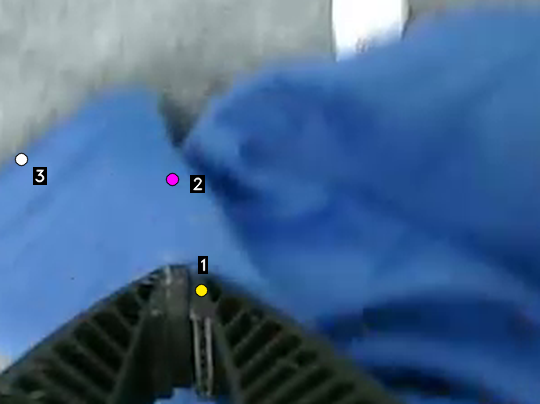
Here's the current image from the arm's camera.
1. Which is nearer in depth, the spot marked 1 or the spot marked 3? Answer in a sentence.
Comparing the spot marked 1 with the spot marked 3, the nearer to the camera is the spot marked 1.
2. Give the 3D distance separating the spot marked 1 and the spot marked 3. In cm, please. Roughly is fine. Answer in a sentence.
The spot marked 3 lies at a distance from the spot marked 1 of about 6 centimetres.
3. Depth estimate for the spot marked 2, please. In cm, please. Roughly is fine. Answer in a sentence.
Along the camera's viewing axis, the spot marked 2 is 15 centimetres out.
